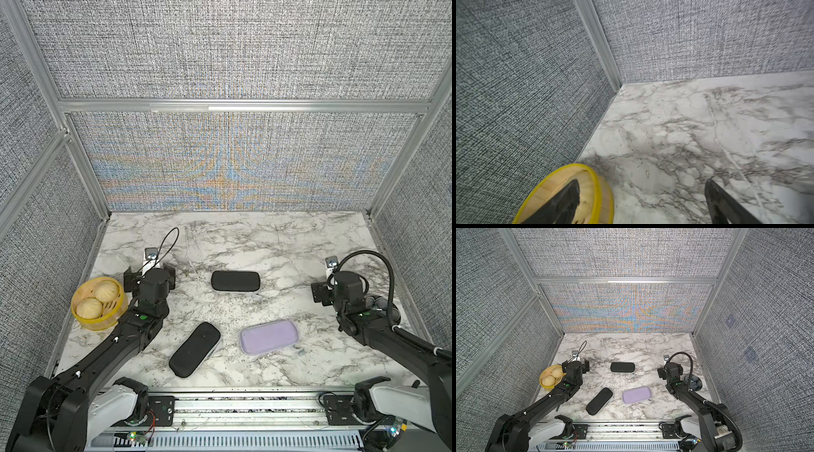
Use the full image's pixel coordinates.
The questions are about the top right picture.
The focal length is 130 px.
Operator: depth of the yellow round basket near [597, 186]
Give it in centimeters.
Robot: From the lens, the yellow round basket near [597, 186] is about 21.0 centimeters away.
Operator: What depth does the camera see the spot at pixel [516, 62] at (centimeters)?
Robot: The z-distance from the camera to the spot at pixel [516, 62] is 27.9 centimeters.
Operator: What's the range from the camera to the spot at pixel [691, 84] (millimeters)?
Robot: The z-distance from the camera to the spot at pixel [691, 84] is 428 millimeters.
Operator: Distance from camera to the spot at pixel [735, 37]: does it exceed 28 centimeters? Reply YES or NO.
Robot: YES
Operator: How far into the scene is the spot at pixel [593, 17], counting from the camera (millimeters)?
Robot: From where the picture was taken, the spot at pixel [593, 17] is about 420 millimeters away.
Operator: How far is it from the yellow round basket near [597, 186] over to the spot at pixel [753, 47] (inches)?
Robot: The real-world distance between the yellow round basket near [597, 186] and the spot at pixel [753, 47] is approximately 20.9 inches.
